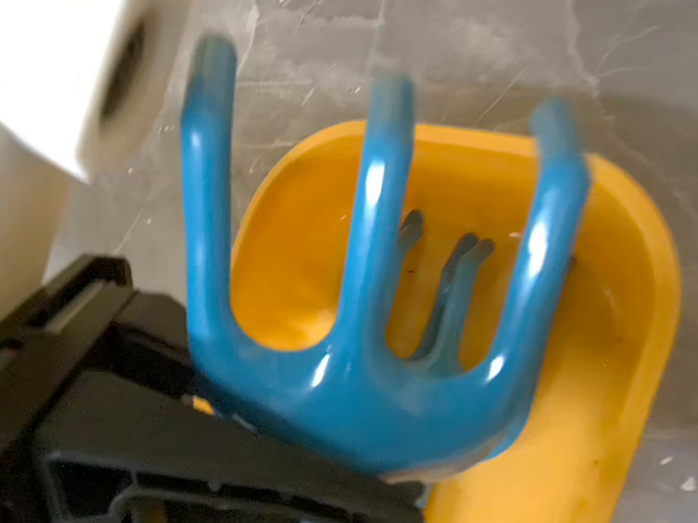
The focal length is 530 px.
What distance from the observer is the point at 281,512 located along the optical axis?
107mm

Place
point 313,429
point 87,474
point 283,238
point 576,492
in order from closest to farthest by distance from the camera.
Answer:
point 87,474
point 313,429
point 576,492
point 283,238

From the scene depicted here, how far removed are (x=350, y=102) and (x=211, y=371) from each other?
22.8 cm

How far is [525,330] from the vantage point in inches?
4.60

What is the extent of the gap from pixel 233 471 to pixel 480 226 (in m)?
0.180

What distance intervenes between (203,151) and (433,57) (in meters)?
0.224

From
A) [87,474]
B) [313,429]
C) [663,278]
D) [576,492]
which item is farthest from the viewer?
[576,492]

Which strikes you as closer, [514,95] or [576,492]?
[576,492]

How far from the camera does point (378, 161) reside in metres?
0.104

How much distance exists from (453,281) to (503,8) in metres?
0.136

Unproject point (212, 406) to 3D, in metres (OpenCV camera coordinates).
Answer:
(-0.033, 0.033, 0.122)

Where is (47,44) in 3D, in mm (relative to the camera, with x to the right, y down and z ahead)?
(-42, -28, 72)

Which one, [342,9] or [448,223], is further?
[342,9]

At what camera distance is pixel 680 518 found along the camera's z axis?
194 mm

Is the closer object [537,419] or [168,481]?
[168,481]

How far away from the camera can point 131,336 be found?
122 mm

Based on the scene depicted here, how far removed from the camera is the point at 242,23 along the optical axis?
0.375 metres

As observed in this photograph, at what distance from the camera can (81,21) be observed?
0.072 meters

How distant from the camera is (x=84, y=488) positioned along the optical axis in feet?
0.302

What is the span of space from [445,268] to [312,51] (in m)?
0.164

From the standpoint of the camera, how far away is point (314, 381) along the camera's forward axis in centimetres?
11.3

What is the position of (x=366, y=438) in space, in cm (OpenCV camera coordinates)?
(0.3, 3.7, 11.4)

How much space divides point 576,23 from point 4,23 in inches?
9.96
